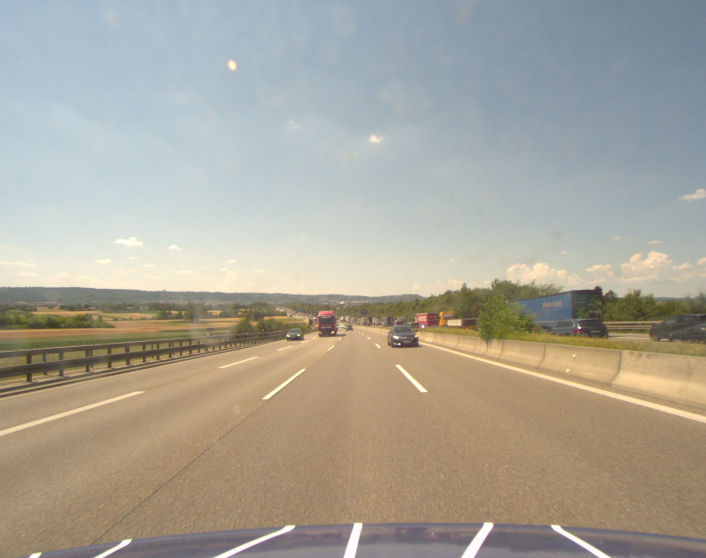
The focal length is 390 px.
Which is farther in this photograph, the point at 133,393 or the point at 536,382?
the point at 133,393

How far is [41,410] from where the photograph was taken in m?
8.70

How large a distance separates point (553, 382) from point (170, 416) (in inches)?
368

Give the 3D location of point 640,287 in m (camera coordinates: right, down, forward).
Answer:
(30.87, 1.09, 41.24)

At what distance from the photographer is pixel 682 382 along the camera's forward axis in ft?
21.5

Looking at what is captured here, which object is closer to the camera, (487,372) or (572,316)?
(487,372)

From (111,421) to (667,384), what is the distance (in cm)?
1061

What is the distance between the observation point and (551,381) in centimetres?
1012

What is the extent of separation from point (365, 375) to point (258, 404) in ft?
16.6

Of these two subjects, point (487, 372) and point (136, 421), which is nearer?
point (136, 421)

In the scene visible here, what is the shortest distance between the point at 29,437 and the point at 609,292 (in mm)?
35956

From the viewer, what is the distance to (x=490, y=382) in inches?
404

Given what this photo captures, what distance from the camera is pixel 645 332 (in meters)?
33.4

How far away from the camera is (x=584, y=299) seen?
31172 millimetres

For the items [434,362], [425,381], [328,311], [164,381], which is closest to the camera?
[425,381]

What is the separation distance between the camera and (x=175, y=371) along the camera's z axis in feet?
54.2

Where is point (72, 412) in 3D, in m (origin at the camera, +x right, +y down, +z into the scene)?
(-6.26, 2.98, 8.36)

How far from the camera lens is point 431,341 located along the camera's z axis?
1157 inches

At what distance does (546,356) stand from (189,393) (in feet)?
34.4

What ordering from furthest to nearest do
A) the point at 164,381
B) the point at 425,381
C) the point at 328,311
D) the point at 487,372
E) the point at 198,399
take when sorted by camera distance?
the point at 328,311, the point at 164,381, the point at 487,372, the point at 425,381, the point at 198,399

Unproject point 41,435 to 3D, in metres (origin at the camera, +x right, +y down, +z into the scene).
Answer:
(-5.41, 2.73, 6.46)

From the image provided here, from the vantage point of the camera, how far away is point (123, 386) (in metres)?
12.3

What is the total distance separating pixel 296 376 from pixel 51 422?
22.6 ft
